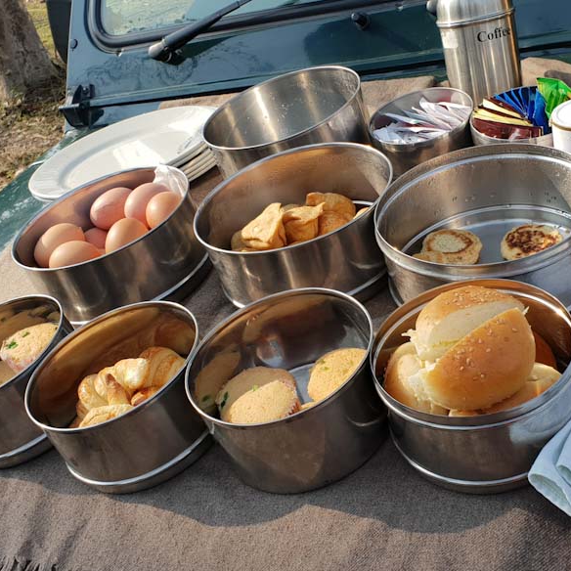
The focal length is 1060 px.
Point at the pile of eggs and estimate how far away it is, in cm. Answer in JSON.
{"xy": [108, 225], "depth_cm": 112.2}
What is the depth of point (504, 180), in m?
1.036
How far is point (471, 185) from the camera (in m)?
1.044
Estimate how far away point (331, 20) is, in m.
1.441
